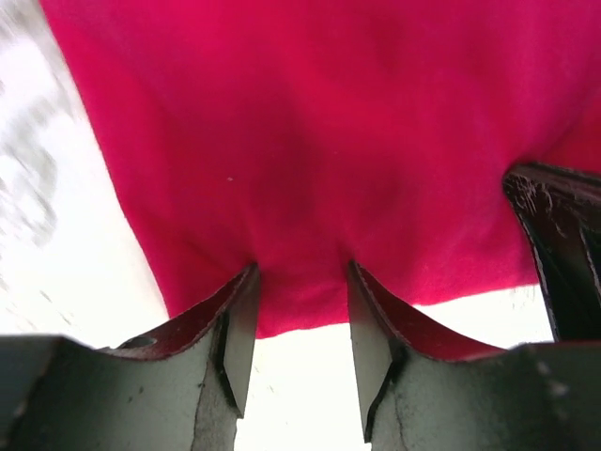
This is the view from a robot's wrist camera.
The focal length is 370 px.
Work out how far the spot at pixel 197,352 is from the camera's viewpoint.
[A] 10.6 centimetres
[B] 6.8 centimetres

B

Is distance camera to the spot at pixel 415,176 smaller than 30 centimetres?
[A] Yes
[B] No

A

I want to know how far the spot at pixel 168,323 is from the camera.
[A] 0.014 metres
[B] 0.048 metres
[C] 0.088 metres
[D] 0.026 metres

C

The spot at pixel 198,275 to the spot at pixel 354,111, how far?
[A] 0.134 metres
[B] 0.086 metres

B

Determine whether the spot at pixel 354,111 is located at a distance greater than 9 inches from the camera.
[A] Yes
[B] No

B

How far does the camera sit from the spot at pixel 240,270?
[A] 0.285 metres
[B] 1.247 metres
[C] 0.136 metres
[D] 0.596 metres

C

